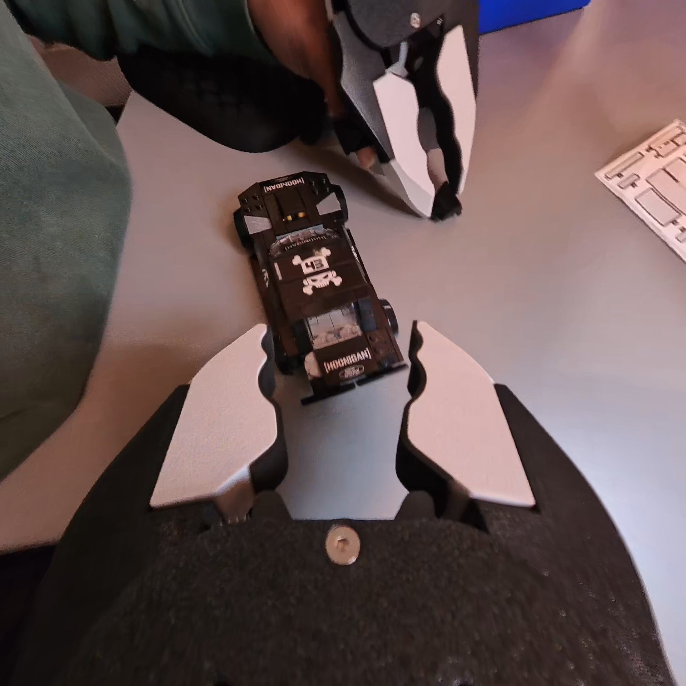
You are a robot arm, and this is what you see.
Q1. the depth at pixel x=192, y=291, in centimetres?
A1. It's 20.8 cm away.

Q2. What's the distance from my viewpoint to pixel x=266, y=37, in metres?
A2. About 0.189 m from the camera.

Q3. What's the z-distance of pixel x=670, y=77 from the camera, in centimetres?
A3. It's roughly 28.5 cm from the lens.

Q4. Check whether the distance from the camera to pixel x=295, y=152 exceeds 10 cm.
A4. Yes

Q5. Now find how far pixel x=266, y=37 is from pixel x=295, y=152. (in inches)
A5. They're about 2.7 in apart.

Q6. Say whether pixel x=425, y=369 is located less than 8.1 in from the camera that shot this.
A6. Yes

